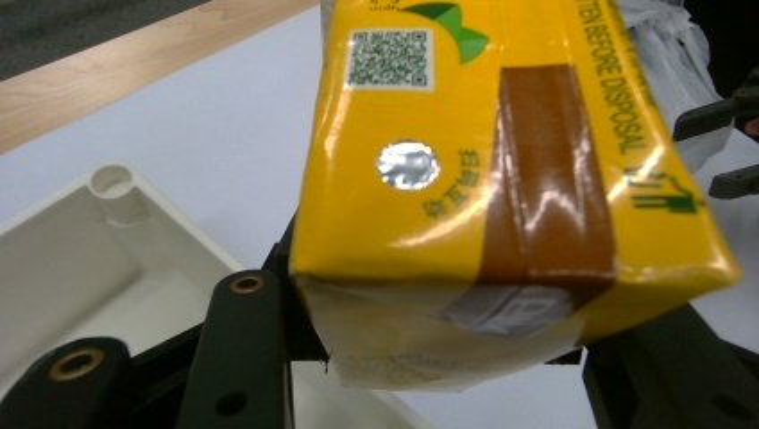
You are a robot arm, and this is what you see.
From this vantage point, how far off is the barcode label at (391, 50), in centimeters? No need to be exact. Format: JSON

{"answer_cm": 6}

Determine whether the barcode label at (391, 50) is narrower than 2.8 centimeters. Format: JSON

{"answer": true}

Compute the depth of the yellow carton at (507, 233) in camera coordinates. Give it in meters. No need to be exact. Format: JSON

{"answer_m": 0.05}

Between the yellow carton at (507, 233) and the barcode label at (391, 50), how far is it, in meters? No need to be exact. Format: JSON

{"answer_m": 0.03}

